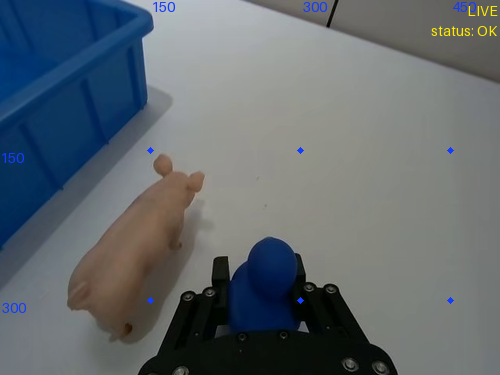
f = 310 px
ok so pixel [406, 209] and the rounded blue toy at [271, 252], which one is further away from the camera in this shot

Pixel [406, 209]

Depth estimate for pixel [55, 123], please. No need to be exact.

0.17 m

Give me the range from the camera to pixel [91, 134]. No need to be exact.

0.21 m

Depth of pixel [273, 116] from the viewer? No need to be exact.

0.28 m

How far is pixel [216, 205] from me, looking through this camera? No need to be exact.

0.21 m

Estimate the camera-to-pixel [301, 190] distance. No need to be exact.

0.23 m

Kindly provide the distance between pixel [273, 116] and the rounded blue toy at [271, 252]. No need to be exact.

0.17 m

